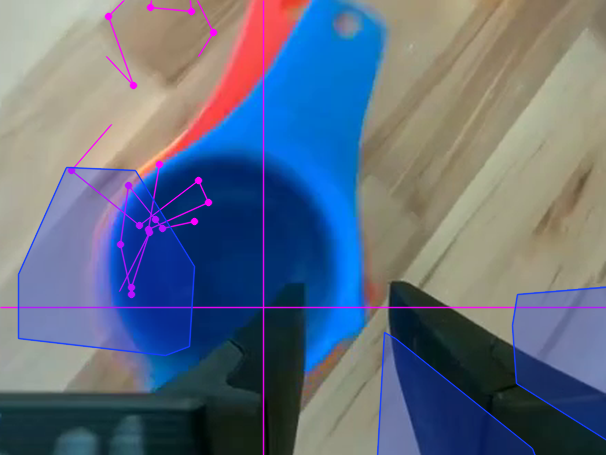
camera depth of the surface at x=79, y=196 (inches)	7.1
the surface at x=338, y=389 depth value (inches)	8.1
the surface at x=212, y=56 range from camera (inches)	7.5
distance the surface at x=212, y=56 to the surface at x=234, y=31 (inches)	0.6
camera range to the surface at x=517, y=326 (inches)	9.0
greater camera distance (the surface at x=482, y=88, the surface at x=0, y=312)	surface at x=482, y=88
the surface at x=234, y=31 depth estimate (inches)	7.6
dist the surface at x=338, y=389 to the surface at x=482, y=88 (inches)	6.4
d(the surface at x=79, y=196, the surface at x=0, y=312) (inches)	2.1
